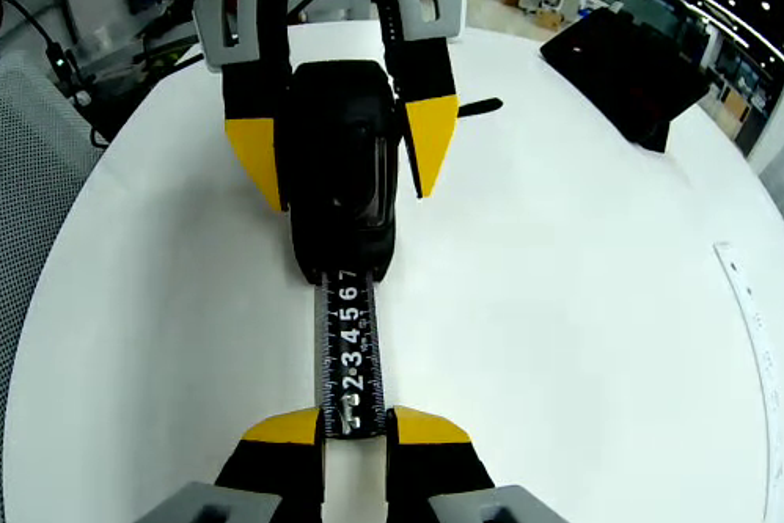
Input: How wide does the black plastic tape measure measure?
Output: 2.2 cm
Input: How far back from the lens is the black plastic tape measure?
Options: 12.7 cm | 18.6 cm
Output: 12.7 cm
